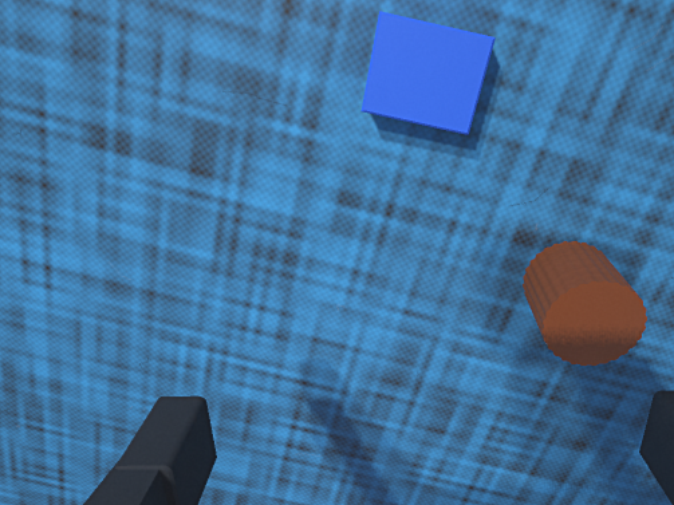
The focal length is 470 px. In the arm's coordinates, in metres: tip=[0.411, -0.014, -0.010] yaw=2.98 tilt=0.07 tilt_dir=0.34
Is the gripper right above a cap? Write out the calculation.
Cap: at (583, 304)
Where the gripper would land: (423, 300)
Gap right in the picture ~ 0.041 m
Gap up in the picture ~ 0.015 m
Picture right, in the arm's axes = (cos(yaw), sin(yaw)) = (cos(2.98), sin(2.98)) = (-0.987, 0.161)
Picture up, in the arm's axes = (-sin(yaw), cos(yaw)) = (-0.161, -0.987)
Move = gap right * picture right + gap up * picture up = 0.041 * (-0.987, 0.161) + 0.015 * (-0.161, -0.987) = (-0.043, -0.008) m
New position = tip + move = (0.411, -0.014) + (-0.043, -0.008) = (0.368, -0.022) m
Length of the move = sqrt((-0.043)**2 + (-0.008)**2) = 0.044 m
Lined up (within 0.02 m)? 0.044 >= 0.02, so no
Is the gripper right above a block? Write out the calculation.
Block: at (426, 73)
Where the gripper would land: (423, 300)
Gap right in the picture ~ -0.002 m
Gap up in the picture ~ 0.073 m
Picture right, in the arm's axes = (cos(yaw), sin(yaw)) = (cos(2.98), sin(2.98)) = (-0.987, 0.161)
Picture up, in the arm's axes = (-sin(yaw), cos(yaw)) = (-0.161, -0.987)
Move = gap right * picture right + gap up * picture up = -0.002 * (-0.987, 0.161) + 0.073 * (-0.161, -0.987) = (-0.010, -0.072) m
New position = tip + move = (0.411, -0.014) + (-0.010, -0.072) = (0.401, -0.086) m
Length of the move = sqrt((-0.010)**2 + (-0.072)**2) = 0.073 m
Lined up (within 0.02 m)? 0.073 >= 0.02, so no
